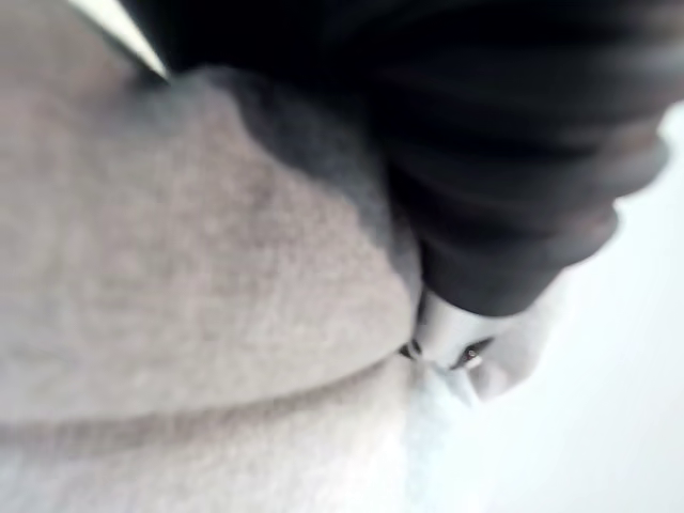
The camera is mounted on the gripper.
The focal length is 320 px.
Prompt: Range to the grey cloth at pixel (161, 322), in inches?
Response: The grey cloth at pixel (161, 322) sits about 2in away.

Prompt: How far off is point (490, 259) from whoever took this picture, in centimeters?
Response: It's 6cm away.

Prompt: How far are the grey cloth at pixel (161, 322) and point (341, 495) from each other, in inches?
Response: Estimated: 2in.

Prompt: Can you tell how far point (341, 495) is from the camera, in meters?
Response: 0.07m, roughly.

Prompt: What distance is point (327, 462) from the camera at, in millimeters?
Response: About 64mm.

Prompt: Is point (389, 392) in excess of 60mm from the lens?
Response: Yes.

